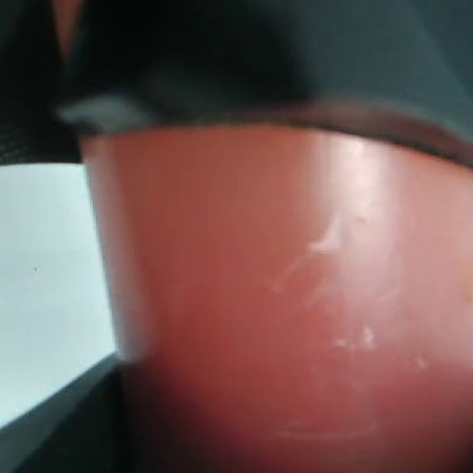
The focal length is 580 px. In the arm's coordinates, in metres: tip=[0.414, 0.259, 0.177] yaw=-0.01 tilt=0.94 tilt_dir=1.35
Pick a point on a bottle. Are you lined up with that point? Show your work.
Bottle: at (299, 333)
Where the gripper would land, going straight down: (305, 424)
Offset right in the image ≈ -0.016 m
Offset up in the image ≈ -0.001 m
Image right, in the arm's axes = (cos(yaw), sin(yaw)) = (cos(-0.01), sin(-0.01)) = (1.000, -0.010)
Image up, in the arm's axes = (-sin(yaw), cos(yaw)) = (0.010, 1.000)
Move = offset right · image right + offset up · image up = -0.016 · (1.000, -0.010) + (-0.001) · (0.010, 1.000) = (-0.016, -0.001) m
Target = tip + move = (0.414, 0.259) + (-0.016, -0.001) = (0.398, 0.258) m
Length of the move = √((-0.016)² + (-0.001)²) = 0.016 m
Lined up (within 0.02 m)? 0.016 < 0.02, so yes
